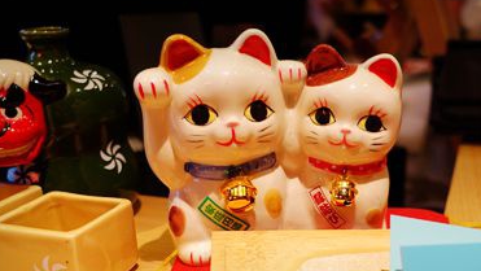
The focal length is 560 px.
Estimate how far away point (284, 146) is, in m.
0.24
